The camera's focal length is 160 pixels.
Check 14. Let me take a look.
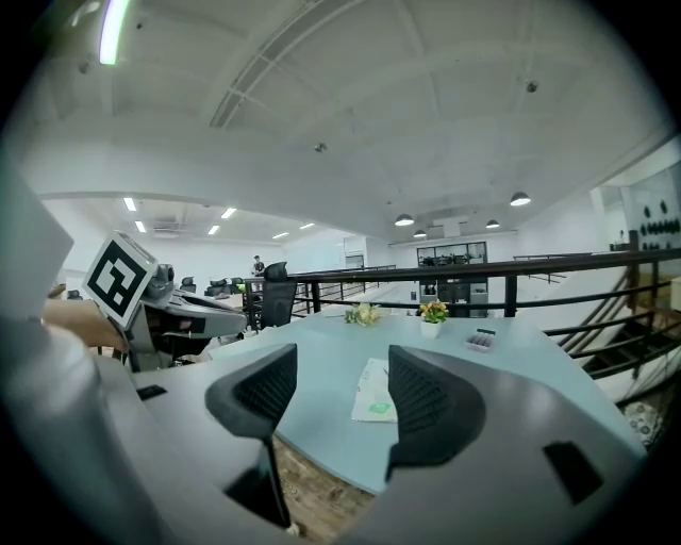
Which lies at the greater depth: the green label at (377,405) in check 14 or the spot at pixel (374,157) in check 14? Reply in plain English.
The spot at pixel (374,157) in check 14 sits farther back.
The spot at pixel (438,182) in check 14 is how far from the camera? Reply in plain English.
I'd estimate 3.66 meters.
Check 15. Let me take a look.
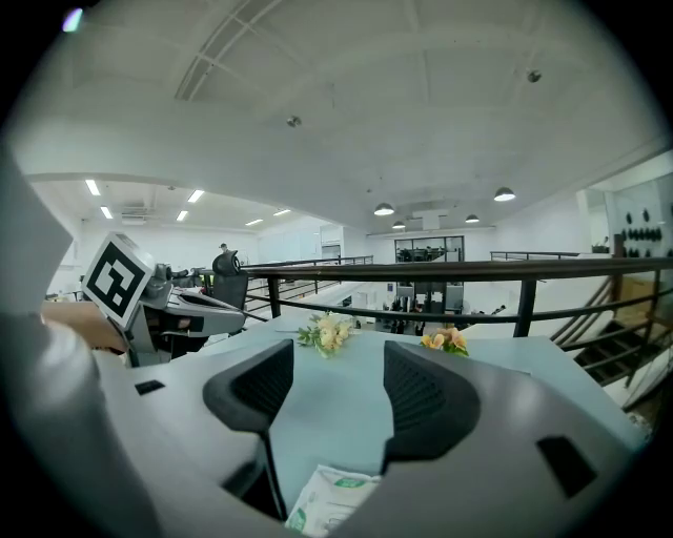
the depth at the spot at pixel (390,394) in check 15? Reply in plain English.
It's 0.08 meters away.
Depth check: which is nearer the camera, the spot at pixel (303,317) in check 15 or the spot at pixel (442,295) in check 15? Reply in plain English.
The nearer one is the spot at pixel (303,317) in check 15.
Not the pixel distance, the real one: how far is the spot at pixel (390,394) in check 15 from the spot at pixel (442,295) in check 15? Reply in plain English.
About 7.46 meters apart.
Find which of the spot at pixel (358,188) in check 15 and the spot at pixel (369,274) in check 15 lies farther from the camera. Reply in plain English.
It would be the spot at pixel (358,188) in check 15.
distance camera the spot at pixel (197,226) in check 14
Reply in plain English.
Somewhere near 4.13 meters.
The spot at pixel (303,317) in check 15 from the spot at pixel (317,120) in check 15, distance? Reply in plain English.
Straight line: 3.05 meters.
